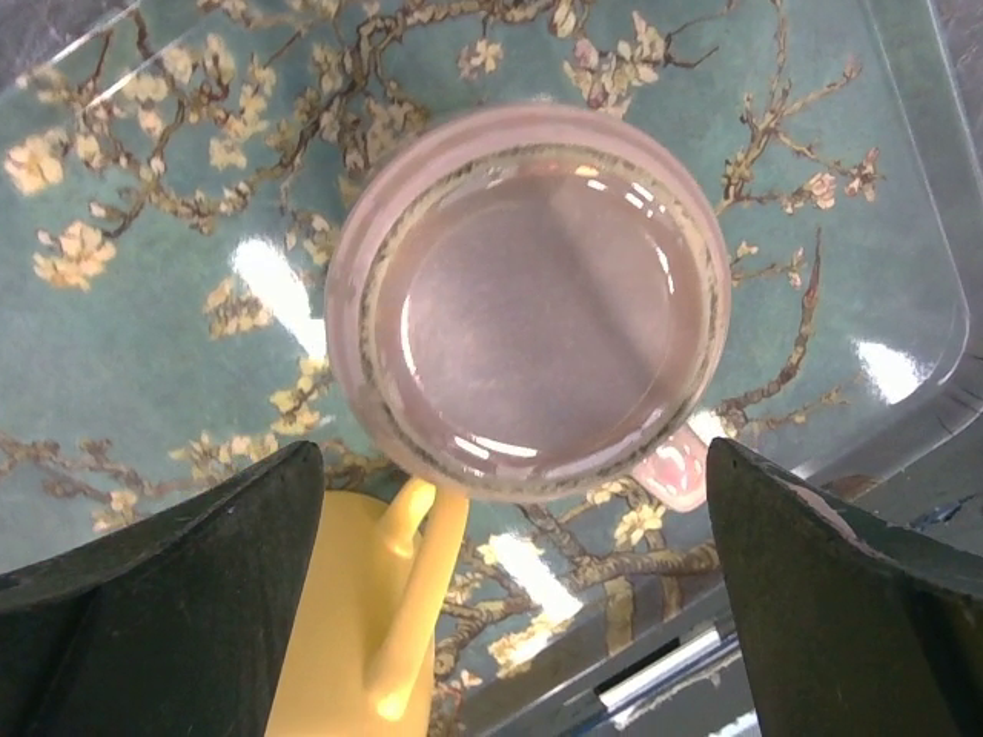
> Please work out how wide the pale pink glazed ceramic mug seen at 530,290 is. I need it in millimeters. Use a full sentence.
The real width of the pale pink glazed ceramic mug seen at 530,290 is roughly 81 mm.
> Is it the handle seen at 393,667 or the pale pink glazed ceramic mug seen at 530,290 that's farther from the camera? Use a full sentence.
Comparing the pale pink glazed ceramic mug seen at 530,290 and the handle seen at 393,667, the more distant object is the handle.
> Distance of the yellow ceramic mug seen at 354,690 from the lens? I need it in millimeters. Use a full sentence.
The distance between the camera and the yellow ceramic mug seen at 354,690 comes out to 187 mm.
